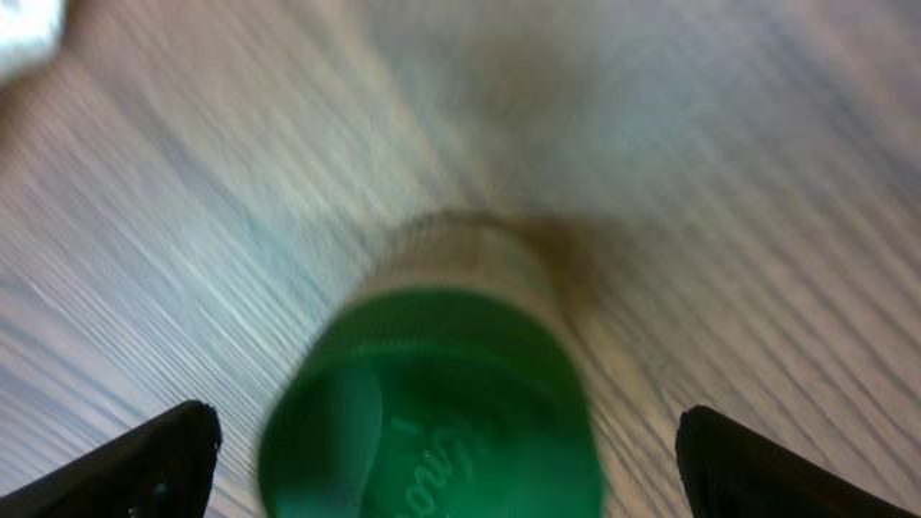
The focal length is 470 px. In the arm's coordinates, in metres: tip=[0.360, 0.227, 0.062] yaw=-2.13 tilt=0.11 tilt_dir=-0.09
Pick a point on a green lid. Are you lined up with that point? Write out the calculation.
Green lid: at (429, 425)
Spot straight below the gripper: (455, 428)
Offset right in the picture ≈ -0.005 m
Offset up in the picture ≈ 0.004 m
Picture right, in the arm's axes = (cos(yaw), sin(yaw)) = (cos(-2.13), sin(-2.13)) = (-0.531, -0.848)
Picture up, in the arm's axes = (-sin(yaw), cos(yaw)) = (0.848, -0.531)
Move = offset right × picture right + offset up × picture up = -0.005 × (-0.531, -0.848) + 0.004 × (0.848, -0.531) = (0.006, 0.002) m
Target = tip + move = (0.360, 0.227) + (0.006, 0.002) = (0.366, 0.229) m
Length of the move = √(0.006² + 0.002²) = 0.006 m
Lined up (within 0.02 m)? 0.006 < 0.02, so yes
